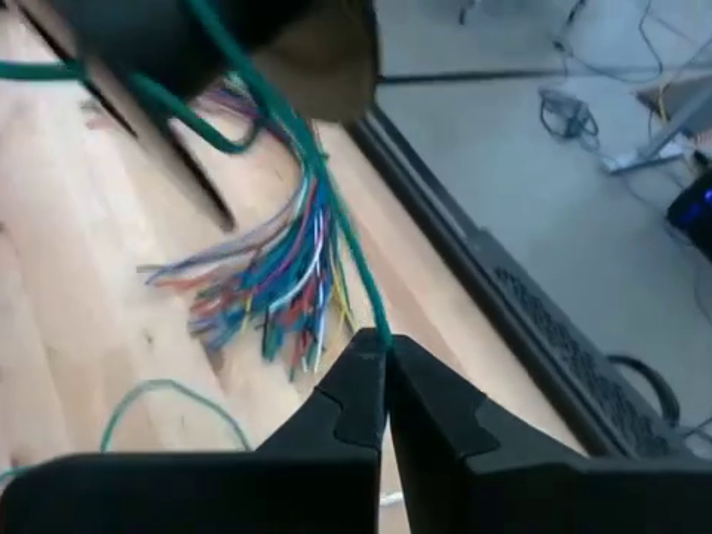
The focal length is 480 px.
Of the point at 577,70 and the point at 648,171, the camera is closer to the point at 648,171.
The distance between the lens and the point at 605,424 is 1.2 ft.
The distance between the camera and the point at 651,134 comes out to 8.7 ft.
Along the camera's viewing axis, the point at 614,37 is 11.2 ft out.
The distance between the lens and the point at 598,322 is 5.3 ft.
